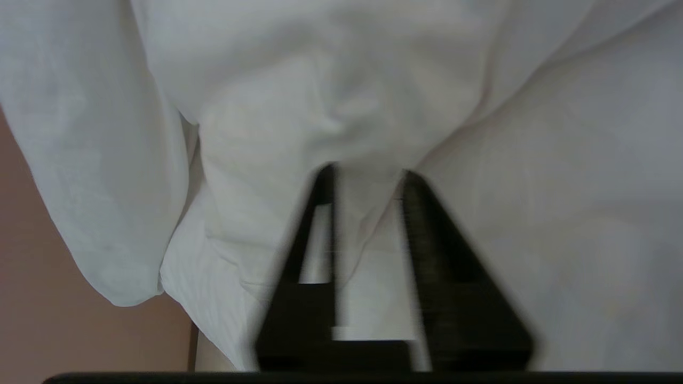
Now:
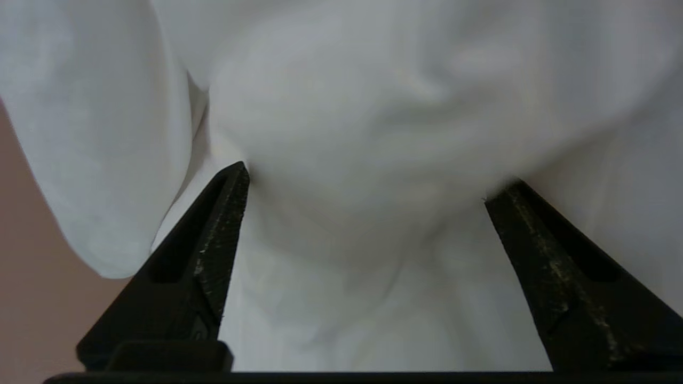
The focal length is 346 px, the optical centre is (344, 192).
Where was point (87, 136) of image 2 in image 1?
[95, 175]
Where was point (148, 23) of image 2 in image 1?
[141, 78]
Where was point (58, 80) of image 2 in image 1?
[70, 131]
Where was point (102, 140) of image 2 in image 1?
[108, 176]
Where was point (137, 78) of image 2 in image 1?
[135, 122]
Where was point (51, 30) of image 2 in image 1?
[64, 92]
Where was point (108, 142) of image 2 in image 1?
[113, 177]
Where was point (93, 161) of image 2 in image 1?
[101, 195]
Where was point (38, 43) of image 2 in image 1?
[53, 103]
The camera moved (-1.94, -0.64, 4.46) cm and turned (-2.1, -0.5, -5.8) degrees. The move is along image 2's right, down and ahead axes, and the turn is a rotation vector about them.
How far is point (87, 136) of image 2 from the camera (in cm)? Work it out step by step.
Same point in image 1: (95, 175)
Lens distortion: small
Corrected for the turn = (95, 175) rotated by (2.1, 0.5, 5.8) degrees = (102, 138)
Disparity in x = 102 − 87 = 15 px
Pixels from centre = 102 − 344 = -242 px
Depth = (focal length × move right − pixels from centre × move ahead) / disparity = (346 × (-1.94) − (-242) × 4.46) / 15 = (-671.24 − (-1079.32)) / 15 = 408.08 / 15 = 27.2 cm
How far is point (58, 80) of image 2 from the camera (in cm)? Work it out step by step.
Same point in image 1: (70, 131)
Lens distortion: small
Corrected for the turn = (70, 131) rotated by (2.1, 0.5, 5.8) degrees = (81, 91)
Disparity in x = 81 − 58 = 23 px
Pixels from centre = 81 − 344 = -263 px
Depth = (focal length × move right − pixels from centre × move ahead) / disparity = (346 × (-1.94) − (-263) × 4.46) / 23 = (-671.24 − (-1172.98)) / 23 = 501.74 / 23 = 21.8 cm
